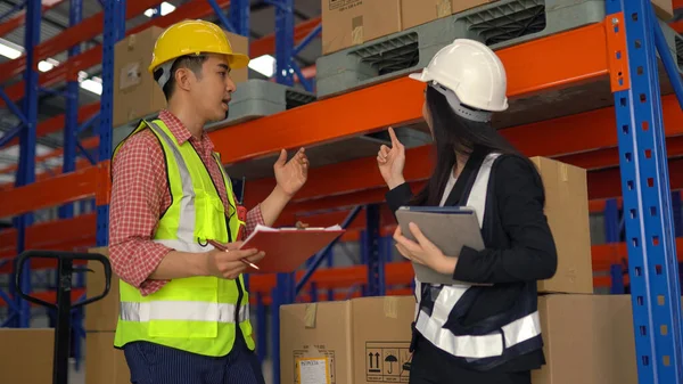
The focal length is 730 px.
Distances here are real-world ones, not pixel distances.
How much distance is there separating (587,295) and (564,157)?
1.85 m

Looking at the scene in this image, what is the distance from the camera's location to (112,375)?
12.4 feet

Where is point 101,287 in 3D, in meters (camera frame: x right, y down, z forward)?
(-1.31, 0.52, 3.96)

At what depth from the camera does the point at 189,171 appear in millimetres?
2367

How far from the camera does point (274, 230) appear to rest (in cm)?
204

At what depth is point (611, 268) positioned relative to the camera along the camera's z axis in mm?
7402

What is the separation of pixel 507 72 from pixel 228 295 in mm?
1277

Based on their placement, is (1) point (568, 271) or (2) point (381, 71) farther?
(2) point (381, 71)

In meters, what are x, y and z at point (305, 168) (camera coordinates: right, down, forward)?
(-0.15, -0.10, 2.96)

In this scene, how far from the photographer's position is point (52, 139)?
21.5 m

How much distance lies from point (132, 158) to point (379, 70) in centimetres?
139

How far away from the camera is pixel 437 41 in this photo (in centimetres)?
282

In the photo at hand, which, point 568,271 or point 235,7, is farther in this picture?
point 235,7

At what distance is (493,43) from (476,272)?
1.41 metres

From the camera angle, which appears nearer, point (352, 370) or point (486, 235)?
point (486, 235)

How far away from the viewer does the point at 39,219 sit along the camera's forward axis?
21.6m

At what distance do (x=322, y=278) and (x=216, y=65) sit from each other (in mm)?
8444

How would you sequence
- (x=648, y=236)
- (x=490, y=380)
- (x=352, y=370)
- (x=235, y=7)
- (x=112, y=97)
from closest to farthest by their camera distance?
(x=490, y=380)
(x=648, y=236)
(x=352, y=370)
(x=112, y=97)
(x=235, y=7)

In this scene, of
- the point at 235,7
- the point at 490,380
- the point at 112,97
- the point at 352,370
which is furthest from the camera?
the point at 235,7

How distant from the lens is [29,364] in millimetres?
4746

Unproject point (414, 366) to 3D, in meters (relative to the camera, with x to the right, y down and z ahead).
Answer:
(0.22, 0.51, 2.13)

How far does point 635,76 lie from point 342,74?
4.20 ft

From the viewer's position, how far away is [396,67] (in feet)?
10.8
